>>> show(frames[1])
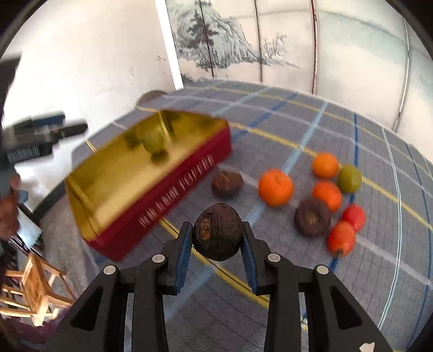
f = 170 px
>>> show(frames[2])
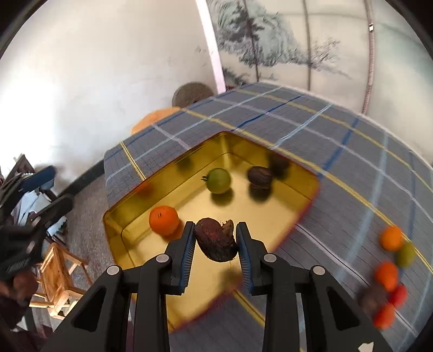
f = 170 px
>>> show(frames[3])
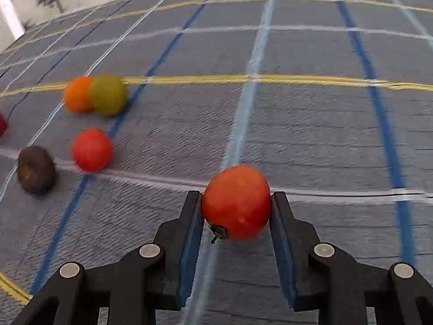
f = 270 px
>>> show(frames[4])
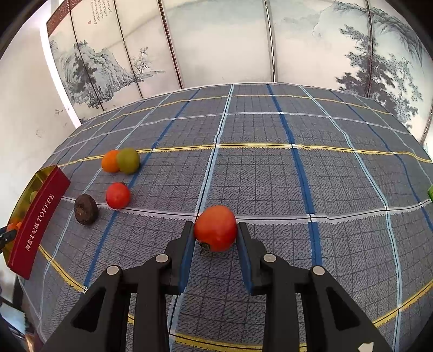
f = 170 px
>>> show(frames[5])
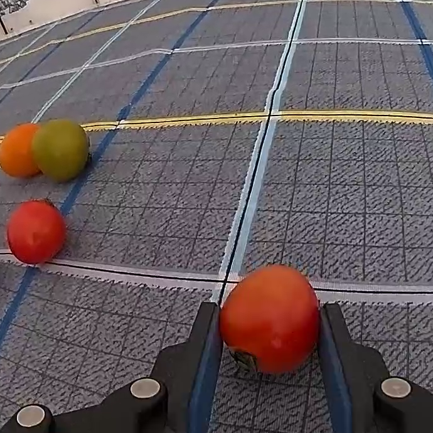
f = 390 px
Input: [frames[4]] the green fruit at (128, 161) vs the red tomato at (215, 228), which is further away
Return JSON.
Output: {"value": "green fruit"}
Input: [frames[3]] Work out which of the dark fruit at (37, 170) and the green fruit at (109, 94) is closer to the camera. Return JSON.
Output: {"value": "dark fruit"}
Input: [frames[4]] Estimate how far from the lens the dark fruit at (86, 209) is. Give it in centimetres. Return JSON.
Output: {"value_cm": 15.5}
